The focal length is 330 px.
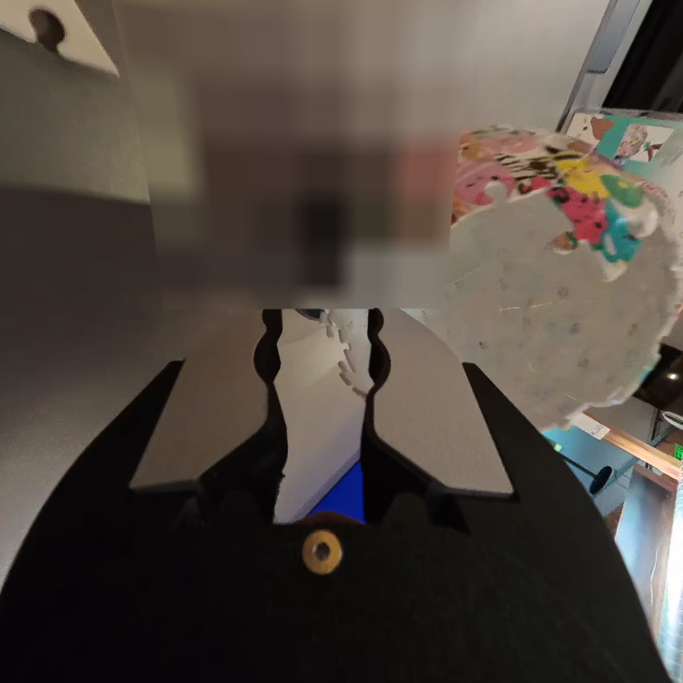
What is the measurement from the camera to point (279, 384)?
7.84 inches

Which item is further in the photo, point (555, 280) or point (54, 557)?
point (555, 280)

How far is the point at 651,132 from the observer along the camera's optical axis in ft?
1.113

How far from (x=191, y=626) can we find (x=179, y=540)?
0.011m

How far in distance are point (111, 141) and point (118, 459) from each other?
8.1 centimetres

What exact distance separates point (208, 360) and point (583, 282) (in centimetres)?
10.4

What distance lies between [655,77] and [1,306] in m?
1.832

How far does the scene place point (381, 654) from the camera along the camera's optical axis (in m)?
0.042

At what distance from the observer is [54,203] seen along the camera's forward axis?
0.260 ft

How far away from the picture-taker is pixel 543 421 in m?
0.125

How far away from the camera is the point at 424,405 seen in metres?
0.081

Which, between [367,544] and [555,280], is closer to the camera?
[367,544]

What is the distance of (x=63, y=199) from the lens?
0.080m

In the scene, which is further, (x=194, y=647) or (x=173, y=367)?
(x=173, y=367)

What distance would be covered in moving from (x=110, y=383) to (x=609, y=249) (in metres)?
0.160

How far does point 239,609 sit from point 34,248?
0.097 m

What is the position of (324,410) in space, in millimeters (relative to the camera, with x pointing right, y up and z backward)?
(-14, -55, -268)

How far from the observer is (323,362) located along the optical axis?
0.226 metres

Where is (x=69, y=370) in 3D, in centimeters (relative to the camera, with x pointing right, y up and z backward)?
(-8.9, -0.9, -10.2)

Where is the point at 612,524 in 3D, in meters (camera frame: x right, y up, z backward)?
(3.530, -2.387, -4.574)

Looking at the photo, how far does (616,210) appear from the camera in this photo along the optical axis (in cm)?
8.6
